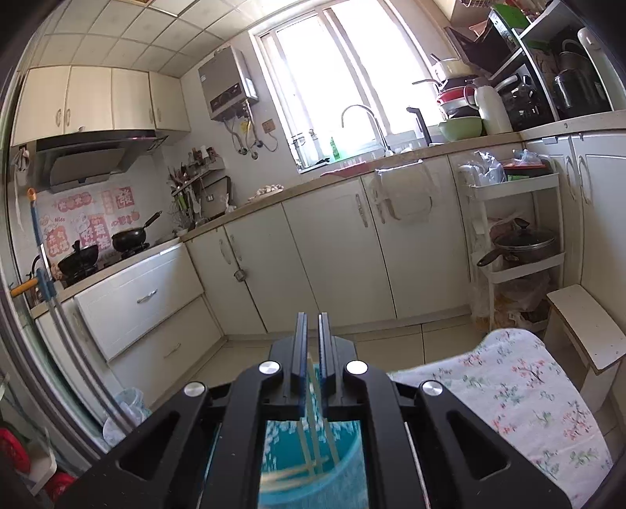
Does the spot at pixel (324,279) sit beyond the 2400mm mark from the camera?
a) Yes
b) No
b
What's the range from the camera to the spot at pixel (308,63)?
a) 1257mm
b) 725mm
a
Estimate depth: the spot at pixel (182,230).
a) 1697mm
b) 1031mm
a
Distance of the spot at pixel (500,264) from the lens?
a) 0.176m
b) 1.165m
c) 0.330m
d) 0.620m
d
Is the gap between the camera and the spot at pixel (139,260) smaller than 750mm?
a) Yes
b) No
b
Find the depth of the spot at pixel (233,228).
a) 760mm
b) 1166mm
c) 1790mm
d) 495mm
b
